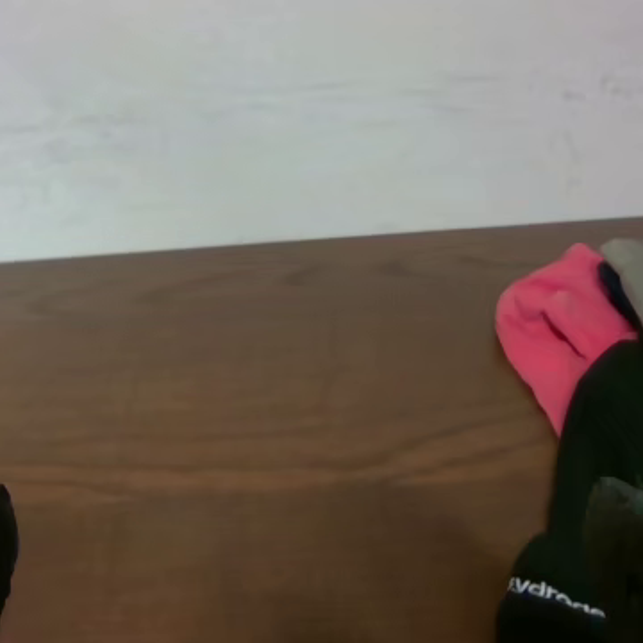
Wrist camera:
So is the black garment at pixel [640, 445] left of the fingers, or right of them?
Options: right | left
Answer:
right
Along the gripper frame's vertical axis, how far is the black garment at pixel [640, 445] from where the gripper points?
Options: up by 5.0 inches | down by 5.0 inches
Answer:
down by 5.0 inches
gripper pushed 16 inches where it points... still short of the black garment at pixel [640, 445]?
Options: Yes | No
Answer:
No
